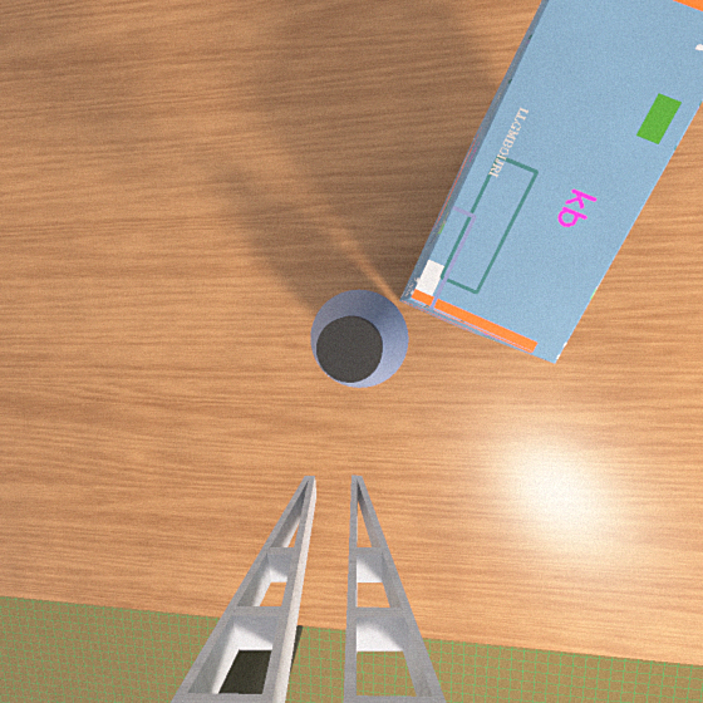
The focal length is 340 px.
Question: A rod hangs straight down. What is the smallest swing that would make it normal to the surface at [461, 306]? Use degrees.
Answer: 0

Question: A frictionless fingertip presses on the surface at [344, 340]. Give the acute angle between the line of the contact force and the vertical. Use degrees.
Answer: 0

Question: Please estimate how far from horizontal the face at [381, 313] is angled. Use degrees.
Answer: 62

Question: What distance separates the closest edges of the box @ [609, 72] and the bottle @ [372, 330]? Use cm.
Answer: 0.5

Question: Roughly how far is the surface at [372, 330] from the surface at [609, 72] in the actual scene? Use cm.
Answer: 11.5

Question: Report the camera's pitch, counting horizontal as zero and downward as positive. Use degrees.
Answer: 79

